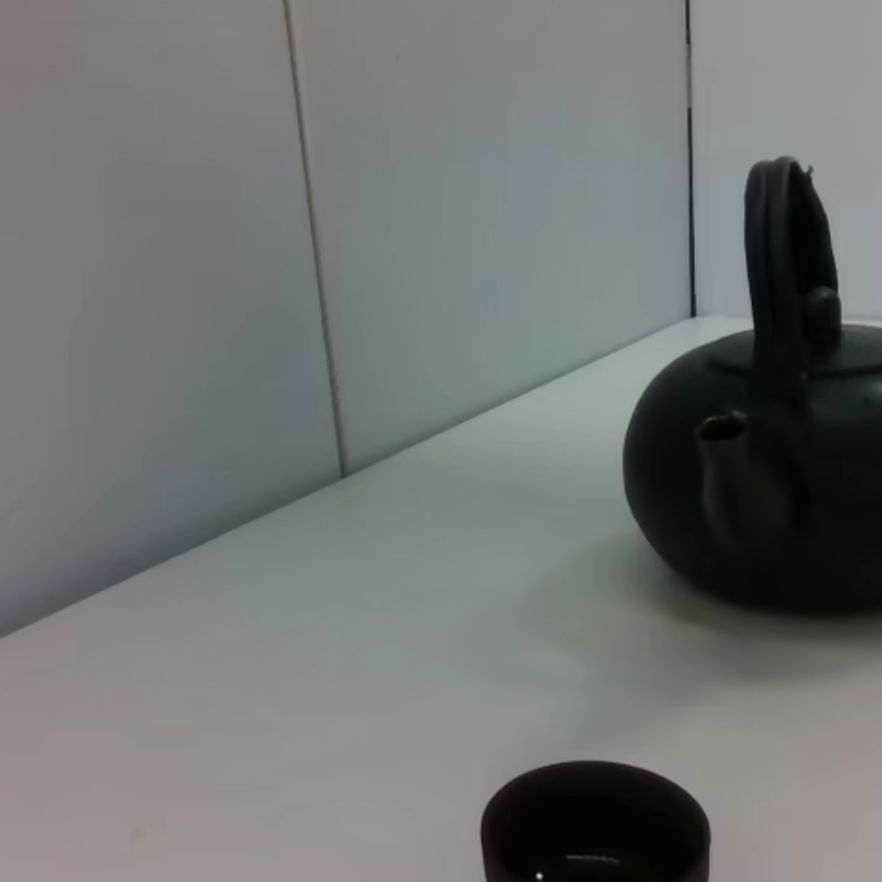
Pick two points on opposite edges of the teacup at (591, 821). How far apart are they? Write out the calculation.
Actual size ≈ 5.1 cm
Edge pixels: (482, 821), (706, 821)
Size in the image = 706 - 482 = 224 px
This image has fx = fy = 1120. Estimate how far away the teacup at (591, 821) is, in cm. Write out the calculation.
Depth = focal length × actual size / size in the image = 1120 × 5.1 / 224 = 25.5 cm
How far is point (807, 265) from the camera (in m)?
0.393
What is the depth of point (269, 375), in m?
0.551
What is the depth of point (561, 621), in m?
0.413
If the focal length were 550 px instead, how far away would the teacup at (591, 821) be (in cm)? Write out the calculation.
Depth = focal length × actual size / size in the image = 550 × 5.1 / 224 = 12.5 cm
